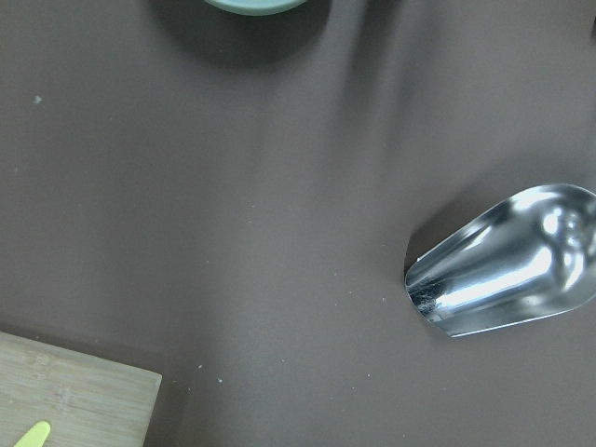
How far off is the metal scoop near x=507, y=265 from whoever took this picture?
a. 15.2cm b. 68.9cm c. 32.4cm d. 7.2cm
c.
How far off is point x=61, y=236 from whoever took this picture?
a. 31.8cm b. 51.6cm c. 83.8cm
a.
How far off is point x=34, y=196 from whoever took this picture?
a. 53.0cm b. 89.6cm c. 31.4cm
c.
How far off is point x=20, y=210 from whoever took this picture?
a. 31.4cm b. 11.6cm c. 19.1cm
a.
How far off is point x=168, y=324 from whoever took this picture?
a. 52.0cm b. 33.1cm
b.
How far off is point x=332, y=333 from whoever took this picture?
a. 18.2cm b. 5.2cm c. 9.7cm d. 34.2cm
d.
